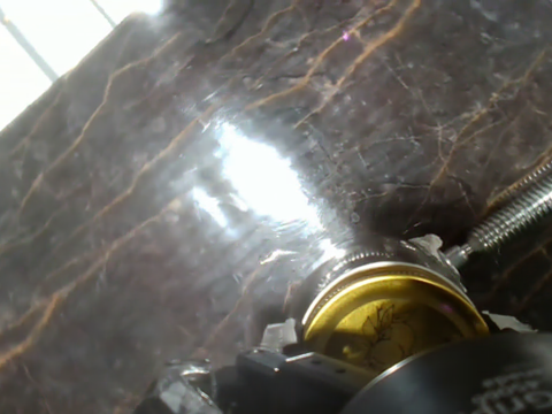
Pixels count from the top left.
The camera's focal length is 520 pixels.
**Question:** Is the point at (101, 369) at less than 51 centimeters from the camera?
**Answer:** Yes

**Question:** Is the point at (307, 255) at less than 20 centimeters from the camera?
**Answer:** No

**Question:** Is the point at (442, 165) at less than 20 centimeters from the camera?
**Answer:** No

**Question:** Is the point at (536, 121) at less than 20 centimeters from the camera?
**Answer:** No

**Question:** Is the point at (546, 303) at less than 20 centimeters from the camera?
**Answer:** No

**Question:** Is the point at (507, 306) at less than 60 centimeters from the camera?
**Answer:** Yes

